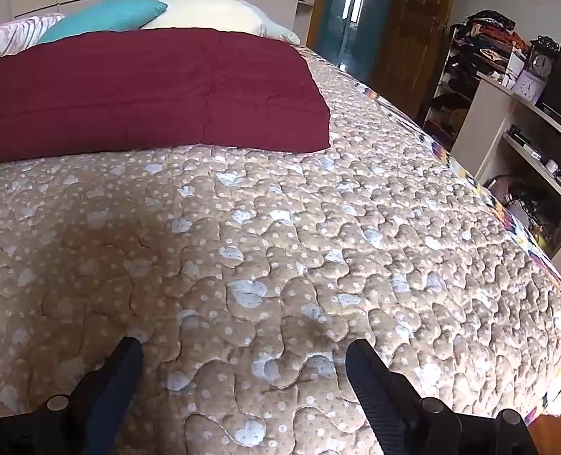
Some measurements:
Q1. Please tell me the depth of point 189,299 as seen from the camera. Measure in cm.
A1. 14

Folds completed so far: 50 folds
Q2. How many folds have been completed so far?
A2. 50 folds

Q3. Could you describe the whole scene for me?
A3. A bed with a quilted, beige and white spotted cover fills most of the view, with a folded maroon cloth and some pillows at the far end. On the right are a desk with various items and a shelf stacked with what look like folded clothes. Two dark gripper fingers reach in from the bottom edge.

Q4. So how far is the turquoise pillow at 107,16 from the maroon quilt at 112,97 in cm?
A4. 79

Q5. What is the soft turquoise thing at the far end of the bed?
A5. A pillow

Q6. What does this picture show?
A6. It shows a bedroom seen from just above a bed with a patterned cover, with a gripper's dark fingers in the foreground.

